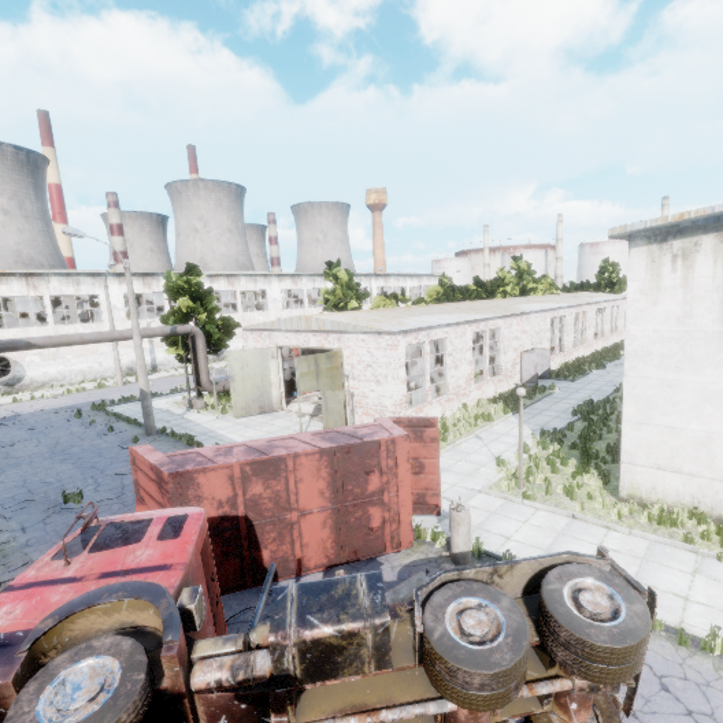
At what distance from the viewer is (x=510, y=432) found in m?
20.1

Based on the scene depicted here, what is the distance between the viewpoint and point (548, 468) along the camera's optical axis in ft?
51.5

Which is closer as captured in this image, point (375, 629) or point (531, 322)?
point (375, 629)

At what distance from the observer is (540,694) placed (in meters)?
5.59

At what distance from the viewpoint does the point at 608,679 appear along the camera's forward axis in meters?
4.87

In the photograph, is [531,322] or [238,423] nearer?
[238,423]

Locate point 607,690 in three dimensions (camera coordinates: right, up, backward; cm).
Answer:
(327, -438, -555)

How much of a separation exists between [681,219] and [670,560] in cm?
835

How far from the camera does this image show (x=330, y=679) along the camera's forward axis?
5.19m

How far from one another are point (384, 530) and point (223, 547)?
3.83m

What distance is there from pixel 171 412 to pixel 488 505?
21.8 meters

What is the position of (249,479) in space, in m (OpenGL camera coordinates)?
(-2.48, -2.69, -10.04)

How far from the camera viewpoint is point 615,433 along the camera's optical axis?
62.1 ft

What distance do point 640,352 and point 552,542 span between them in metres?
5.88

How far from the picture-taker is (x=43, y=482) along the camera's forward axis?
1808cm

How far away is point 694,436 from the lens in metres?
11.3

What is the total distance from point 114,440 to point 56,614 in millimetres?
19811

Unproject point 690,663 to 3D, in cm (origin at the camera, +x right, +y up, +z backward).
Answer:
(578, -531, -724)

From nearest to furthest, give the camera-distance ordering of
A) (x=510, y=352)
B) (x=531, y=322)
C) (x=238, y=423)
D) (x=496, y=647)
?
(x=496, y=647)
(x=238, y=423)
(x=510, y=352)
(x=531, y=322)

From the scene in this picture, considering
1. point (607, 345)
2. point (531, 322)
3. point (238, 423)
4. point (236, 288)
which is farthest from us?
point (236, 288)

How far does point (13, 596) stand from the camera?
591 centimetres

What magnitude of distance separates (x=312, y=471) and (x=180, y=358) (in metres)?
22.7

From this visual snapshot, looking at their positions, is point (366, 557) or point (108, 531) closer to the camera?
point (108, 531)
